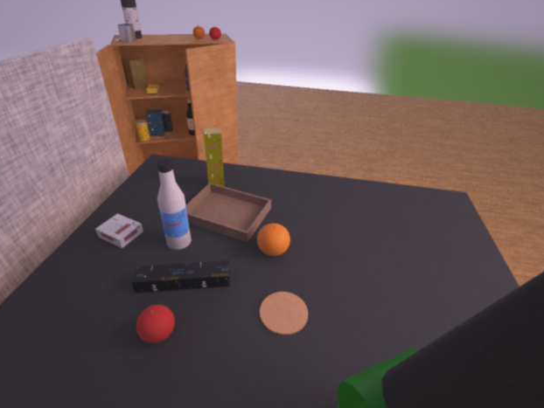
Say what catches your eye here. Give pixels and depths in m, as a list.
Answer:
- bottle (172,208): 0.710 m
- coaster (283,313): 0.650 m
- tray (227,211): 0.909 m
- box (213,155): 0.940 m

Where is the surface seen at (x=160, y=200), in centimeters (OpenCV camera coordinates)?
(-24.9, -0.8, 70.5)

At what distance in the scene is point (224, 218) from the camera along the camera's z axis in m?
0.884

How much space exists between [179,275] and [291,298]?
245mm

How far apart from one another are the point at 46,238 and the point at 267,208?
0.634m

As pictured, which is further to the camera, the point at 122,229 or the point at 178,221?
the point at 122,229

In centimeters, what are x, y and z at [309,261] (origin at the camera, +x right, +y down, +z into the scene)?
(9.1, 14.1, 77.3)

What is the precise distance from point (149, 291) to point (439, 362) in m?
0.585

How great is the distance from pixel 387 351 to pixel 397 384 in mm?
317

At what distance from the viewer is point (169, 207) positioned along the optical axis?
2.319 feet

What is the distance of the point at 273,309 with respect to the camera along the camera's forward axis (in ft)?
2.152

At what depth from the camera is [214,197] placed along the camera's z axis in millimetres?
964

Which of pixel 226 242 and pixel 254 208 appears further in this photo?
pixel 254 208

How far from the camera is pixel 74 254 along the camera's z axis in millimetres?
759

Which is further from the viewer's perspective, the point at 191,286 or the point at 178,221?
the point at 178,221

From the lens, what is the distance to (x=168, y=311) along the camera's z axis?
588mm

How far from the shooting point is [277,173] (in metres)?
1.094

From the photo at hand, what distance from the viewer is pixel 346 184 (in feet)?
3.460
